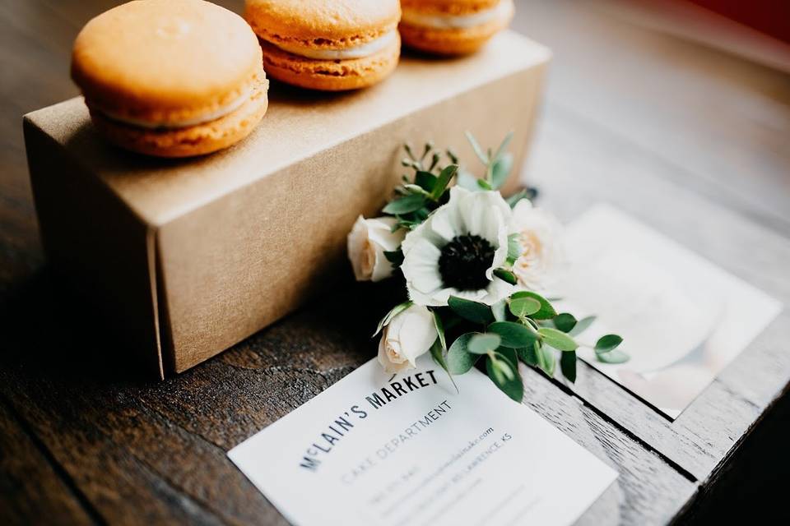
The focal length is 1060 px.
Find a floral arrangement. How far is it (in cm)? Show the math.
Position in the image: (469, 273)
Edge pixels: (402, 162), (568, 379)
Size in the image = sqrt((568 - 402)^2 + (379 - 162)^2) = 273 px
Real size: about 6.8 cm
Distance from the camera = focal length * real size / size in the image = 1060 * 6.8 / 273 = 26.4 cm
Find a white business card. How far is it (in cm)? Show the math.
Position in the image: (657, 306)
Edge pixels: (566, 236), (727, 362)
Size in the image = sqrt((727 - 566)^2 + (362 - 236)^2) = 204 px
Real size: about 5.8 cm
Distance from the camera = focal length * real size / size in the image = 1060 * 5.8 / 204 = 30.1 cm
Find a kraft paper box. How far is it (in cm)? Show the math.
Position in the image: (254, 196)
Edge pixels: (61, 270), (542, 77)
Size in the image = sqrt((542 - 61)^2 + (270 - 77)^2) = 518 px
Real size: about 12.7 cm
Distance from the camera = focal length * real size / size in the image = 1060 * 12.7 / 518 = 26.0 cm
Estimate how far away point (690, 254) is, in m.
0.317
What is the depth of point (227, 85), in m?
0.240
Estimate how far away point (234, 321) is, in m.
0.266
